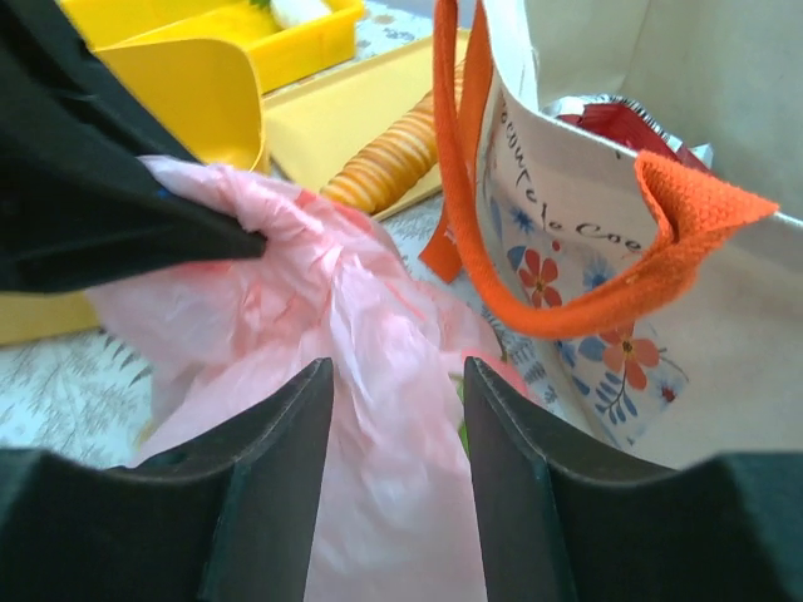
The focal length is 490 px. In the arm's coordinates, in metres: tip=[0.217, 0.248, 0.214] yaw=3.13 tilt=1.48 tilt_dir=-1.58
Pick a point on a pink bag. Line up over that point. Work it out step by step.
Pink bag: pixel (223, 329)
Spot straight below the gripper: (399, 387)
Offset right in the picture ≈ -0.071 m
Offset up in the picture ≈ 0.035 m
Picture right, in the arm's axes = (cos(yaw), sin(yaw)) = (cos(3.13), sin(3.13)) = (-1.000, 0.012)
Picture up, in the arm's axes = (-sin(yaw), cos(yaw)) = (-0.012, -1.000)
Move = offset right × picture right + offset up × picture up = -0.071 × (-1.000, 0.012) + 0.035 × (-0.012, -1.000) = (0.071, -0.036) m
Goal = tip + move = (0.217, 0.248) + (0.071, -0.036) = (0.288, 0.212) m
Length of the move = √(0.071² + (-0.036)²) = 0.080 m
Lined up before moving (within 0.02 m)? 0.080 ≥ 0.02, so no
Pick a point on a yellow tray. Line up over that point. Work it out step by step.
Yellow tray: pixel (319, 122)
Spot straight below the gripper: (399, 387)
Offset right in the picture ≈ -0.096 m
Offset up in the picture ≈ 0.394 m
Picture right, in the arm's axes = (cos(yaw), sin(yaw)) = (cos(3.13), sin(3.13)) = (-1.000, 0.012)
Picture up, in the arm's axes = (-sin(yaw), cos(yaw)) = (-0.012, -1.000)
Move = offset right × picture right + offset up × picture up = -0.096 × (-1.000, 0.012) + 0.394 × (-0.012, -1.000) = (0.091, -0.395) m
Goal = tip + move = (0.217, 0.248) + (0.091, -0.395) = (0.308, -0.147) m
Length of the move = √(0.091² + (-0.395)²) = 0.405 m
Lined up before moving (within 0.02 m)? 0.405 ≥ 0.02, so no
